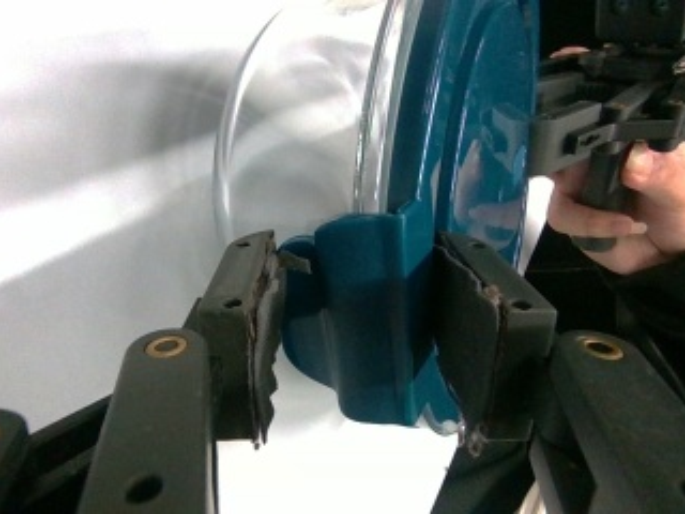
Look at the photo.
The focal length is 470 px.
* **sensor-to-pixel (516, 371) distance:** 7.6 cm
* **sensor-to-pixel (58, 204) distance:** 13.1 cm
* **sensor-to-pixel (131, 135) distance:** 15.6 cm
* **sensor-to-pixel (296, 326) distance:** 11.3 cm
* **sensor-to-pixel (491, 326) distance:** 7.7 cm
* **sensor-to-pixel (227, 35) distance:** 21.0 cm
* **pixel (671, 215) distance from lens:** 26.3 cm
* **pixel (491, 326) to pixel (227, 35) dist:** 19.1 cm
